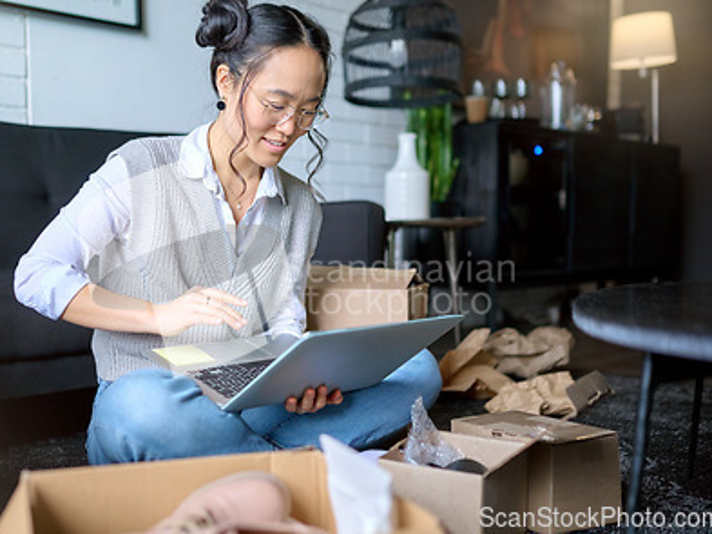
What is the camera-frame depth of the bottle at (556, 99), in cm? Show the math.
Opposite edges: (560, 60), (556, 129)
True size across the line of sight ≈ 36.3 cm
Apparent size = √((560 - 556)² + (129 - 60)²) = 69 px
Focal length ≈ 680 px
Depth = focal length × true size / apparent size = 680 × 36.3 / 69 = 357.7 cm
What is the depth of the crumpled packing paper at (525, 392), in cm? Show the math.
Opposite edges: (484, 406), (574, 406)
True size across the line of sight ≈ 23.8 cm
Apparent size = 574 - 484 = 90 px
Depth = focal length × true size / apparent size = 680 × 23.8 / 90 = 179.8 cm
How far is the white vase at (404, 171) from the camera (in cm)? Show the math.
Opposite edges: (405, 131), (405, 221)
True size across the line of sight ≈ 36.2 cm
Apparent size = 221 - 131 = 90 px
Depth = focal length × true size / apparent size = 680 × 36.2 / 90 = 273.5 cm
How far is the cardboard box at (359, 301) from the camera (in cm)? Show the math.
Opposite edges: (306, 297), (428, 297)
True size across the line of sight ≈ 26.7 cm
Apparent size = 428 - 306 = 122 px
Depth = focal length × true size / apparent size = 680 × 26.7 / 122 = 148.8 cm
